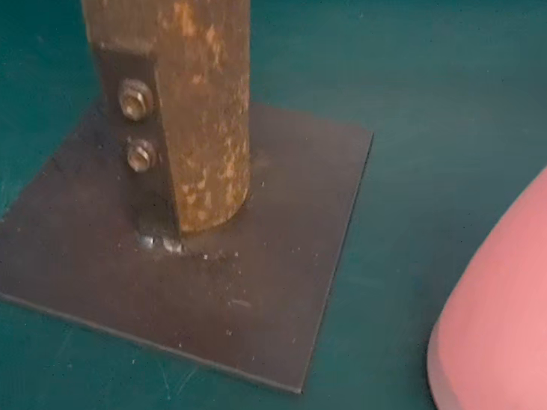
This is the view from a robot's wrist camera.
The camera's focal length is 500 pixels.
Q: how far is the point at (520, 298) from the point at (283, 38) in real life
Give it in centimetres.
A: 22.1 cm.
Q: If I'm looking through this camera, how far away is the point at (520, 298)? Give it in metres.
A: 0.125 m.
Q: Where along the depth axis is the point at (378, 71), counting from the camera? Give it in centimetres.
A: 29.2 cm.
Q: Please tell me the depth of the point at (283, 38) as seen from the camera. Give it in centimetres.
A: 30.9 cm.
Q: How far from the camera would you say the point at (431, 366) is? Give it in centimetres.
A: 16.7 cm.
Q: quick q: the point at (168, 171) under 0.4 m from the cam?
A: Yes.
